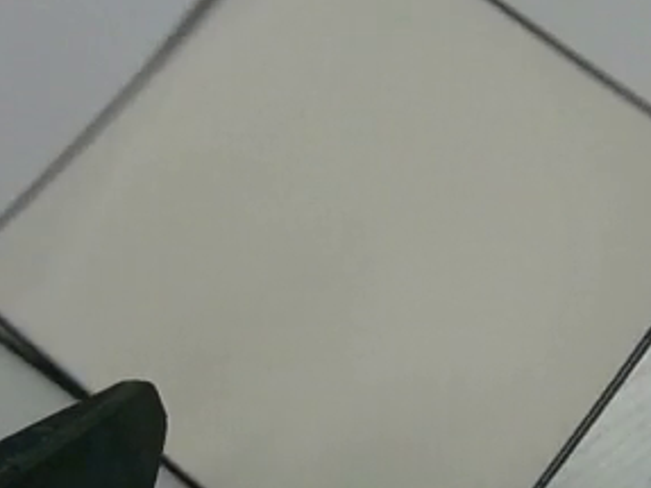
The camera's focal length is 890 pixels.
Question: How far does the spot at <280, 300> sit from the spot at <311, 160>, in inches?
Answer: 2.2 inches

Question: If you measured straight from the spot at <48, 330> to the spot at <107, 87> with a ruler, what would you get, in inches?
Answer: 4.4 inches

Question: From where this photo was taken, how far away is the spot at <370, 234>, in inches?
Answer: 13.1 inches

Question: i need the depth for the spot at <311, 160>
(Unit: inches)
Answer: 13.5 inches

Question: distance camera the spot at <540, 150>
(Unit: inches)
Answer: 13.1 inches

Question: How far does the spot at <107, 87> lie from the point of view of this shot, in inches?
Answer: 15.4 inches

